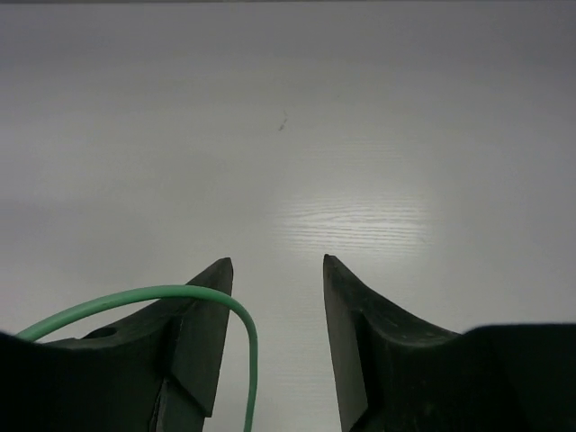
The surface at (326, 252) is it farther from camera than the surface at (274, 55)? -> no
What's the range from the camera to the surface at (394, 337), in centimetres? Number only. -> 6.7
What's the range from the camera to the surface at (211, 246), in centimetres? Number only. -> 40.6
